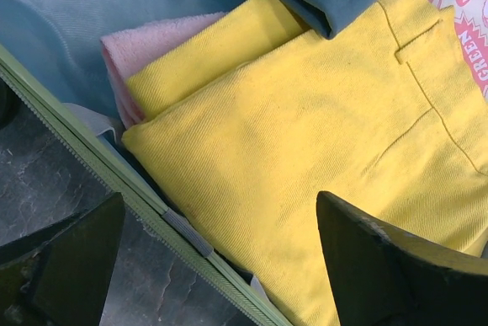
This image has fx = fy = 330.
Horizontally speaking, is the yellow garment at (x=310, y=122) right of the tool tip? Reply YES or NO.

YES

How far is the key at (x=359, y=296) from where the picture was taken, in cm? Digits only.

key not found

